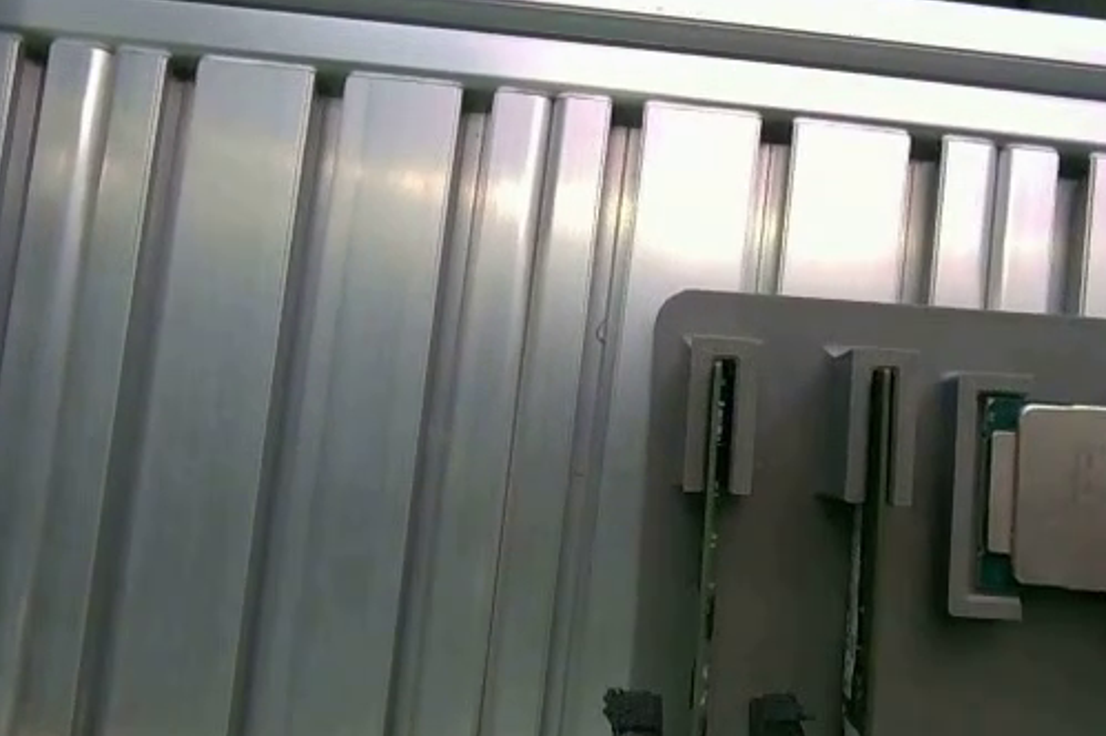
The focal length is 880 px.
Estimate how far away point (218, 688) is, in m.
0.220
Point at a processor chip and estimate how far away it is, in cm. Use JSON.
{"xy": [1096, 466], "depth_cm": 20.4}
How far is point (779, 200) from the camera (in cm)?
23.3
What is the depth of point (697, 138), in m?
0.231
